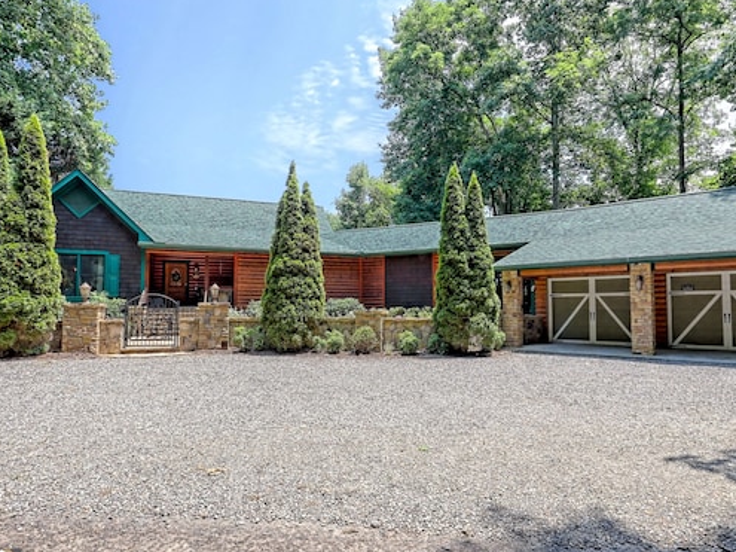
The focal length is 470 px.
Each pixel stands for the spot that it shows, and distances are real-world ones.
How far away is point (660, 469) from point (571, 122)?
91.3 feet

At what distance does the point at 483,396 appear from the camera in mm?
6942

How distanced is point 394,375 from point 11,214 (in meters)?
9.11

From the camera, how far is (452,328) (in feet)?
36.7

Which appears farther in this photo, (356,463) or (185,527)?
(356,463)

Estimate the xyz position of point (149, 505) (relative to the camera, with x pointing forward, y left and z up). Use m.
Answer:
(3.54, 1.55, -1.64)

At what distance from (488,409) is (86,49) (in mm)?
25739

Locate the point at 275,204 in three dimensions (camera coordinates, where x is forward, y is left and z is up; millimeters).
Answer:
(22589, 4301, 3408)

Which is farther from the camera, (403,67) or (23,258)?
(403,67)

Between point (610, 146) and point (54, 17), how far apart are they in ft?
95.7

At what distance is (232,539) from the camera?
3030 mm

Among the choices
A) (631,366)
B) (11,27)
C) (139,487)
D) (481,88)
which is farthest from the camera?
(481,88)

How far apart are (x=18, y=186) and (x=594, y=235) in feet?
48.8

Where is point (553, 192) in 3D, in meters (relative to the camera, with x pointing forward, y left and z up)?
(27.89, -11.45, 5.12)

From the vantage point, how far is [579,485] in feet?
12.0

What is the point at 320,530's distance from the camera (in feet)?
10.2

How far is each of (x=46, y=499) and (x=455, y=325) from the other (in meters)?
8.70

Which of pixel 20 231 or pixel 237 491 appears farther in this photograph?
pixel 20 231

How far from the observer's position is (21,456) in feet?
15.3

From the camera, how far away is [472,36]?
29804 millimetres

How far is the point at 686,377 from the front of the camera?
828cm

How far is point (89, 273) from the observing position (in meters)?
16.2

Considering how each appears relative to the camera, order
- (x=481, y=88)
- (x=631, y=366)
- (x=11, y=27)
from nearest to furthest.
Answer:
1. (x=631, y=366)
2. (x=11, y=27)
3. (x=481, y=88)
